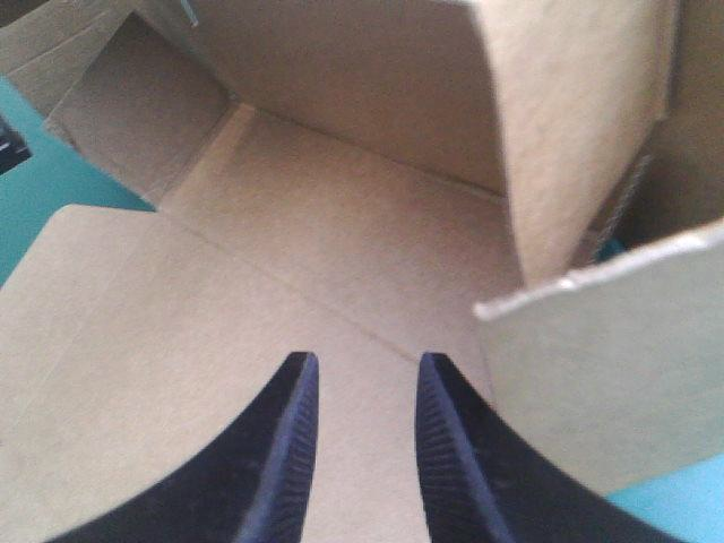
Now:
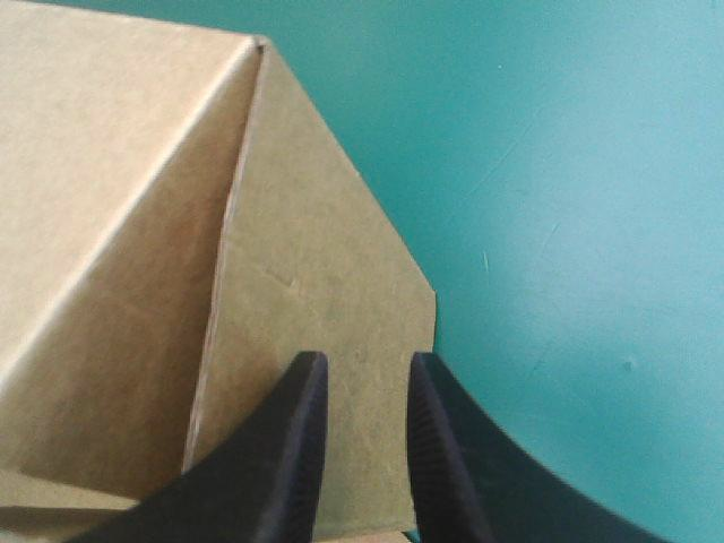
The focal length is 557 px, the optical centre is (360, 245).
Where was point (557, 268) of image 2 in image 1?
out of view
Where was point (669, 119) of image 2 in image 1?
out of view
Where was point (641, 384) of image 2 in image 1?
out of view
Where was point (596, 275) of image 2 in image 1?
out of view
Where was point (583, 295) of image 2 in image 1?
out of view
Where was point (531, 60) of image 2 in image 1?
out of view
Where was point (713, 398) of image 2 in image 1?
out of view
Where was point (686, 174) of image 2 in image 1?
out of view
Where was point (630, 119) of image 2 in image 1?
out of view
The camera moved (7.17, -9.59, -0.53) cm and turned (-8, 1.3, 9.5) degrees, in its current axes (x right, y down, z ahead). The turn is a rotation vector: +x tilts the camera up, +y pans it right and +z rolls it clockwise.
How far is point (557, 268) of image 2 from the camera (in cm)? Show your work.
In image 1: out of view, so can't triangulate
Estimated depth ≈ 25.6 cm
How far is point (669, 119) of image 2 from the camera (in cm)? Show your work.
In image 1: out of view, so can't triangulate
Estimated depth ≈ 24.7 cm
